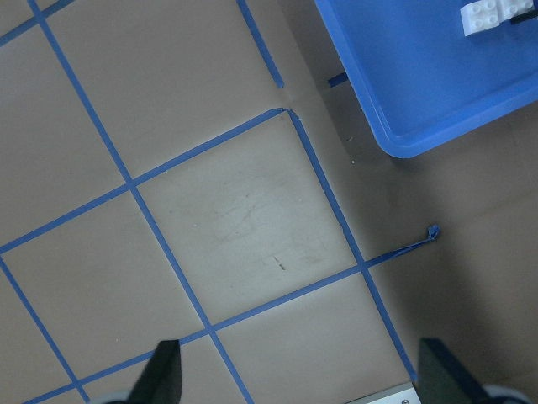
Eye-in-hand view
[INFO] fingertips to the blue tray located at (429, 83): 16.6 inches
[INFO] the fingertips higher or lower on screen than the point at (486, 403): higher
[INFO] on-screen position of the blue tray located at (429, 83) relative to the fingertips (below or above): above
